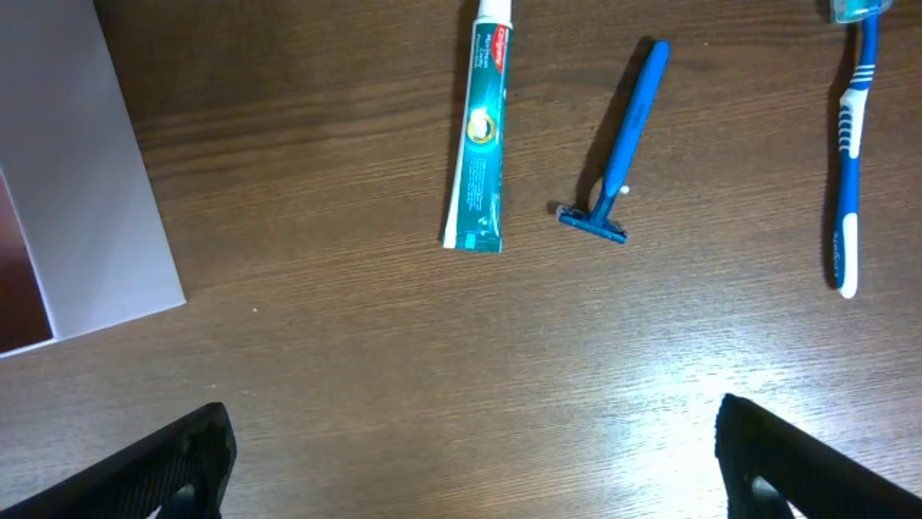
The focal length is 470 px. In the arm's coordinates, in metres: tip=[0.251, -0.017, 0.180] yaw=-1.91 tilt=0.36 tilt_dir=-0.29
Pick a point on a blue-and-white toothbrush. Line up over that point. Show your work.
Blue-and-white toothbrush: at (843, 250)
Going straight down, the gripper lands at: (464, 294)
Gap right in the picture: about 0.219 m
Gap up in the picture: about 0.029 m
Picture right, in the arm's axes = (cos(yaw), sin(yaw)) = (cos(-1.91), sin(-1.91)) = (-0.333, -0.943)
Picture up, in the arm's axes = (-sin(yaw), cos(yaw)) = (0.943, -0.333)
Move = gap right * picture right + gap up * picture up = 0.219 * (-0.333, -0.943) + 0.029 * (0.943, -0.333) = (-0.046, -0.216) m
Target = tip + move = (0.251, -0.017) + (-0.046, -0.216) = (0.205, -0.233) m
Distance to move = sqrt((-0.046)^2 + (-0.216)^2) = 0.221 m
Lined up already (within 0.02 m)? 0.221 >= 0.02, so no
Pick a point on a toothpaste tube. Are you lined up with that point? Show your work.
Toothpaste tube: at (471, 228)
Going straight down, the gripper lands at: (464, 294)
Gap right in the picture: about 0.004 m
Gap up in the picture: about 0.040 m
Picture right, in the arm's axes = (cos(yaw), sin(yaw)) = (cos(-1.91), sin(-1.91)) = (-0.333, -0.943)
Picture up, in the arm's axes = (-sin(yaw), cos(yaw)) = (0.943, -0.333)
Move = gap right * picture right + gap up * picture up = 0.004 * (-0.333, -0.943) + 0.040 * (0.943, -0.333) = (0.036, -0.017) m
Target = tip + move = (0.251, -0.017) + (0.036, -0.017) = (0.287, -0.034) m
Distance to move = sqrt(0.036^2 + (-0.017)^2) = 0.040 m
Lined up (within 0.02 m)? 0.040 >= 0.02, so no
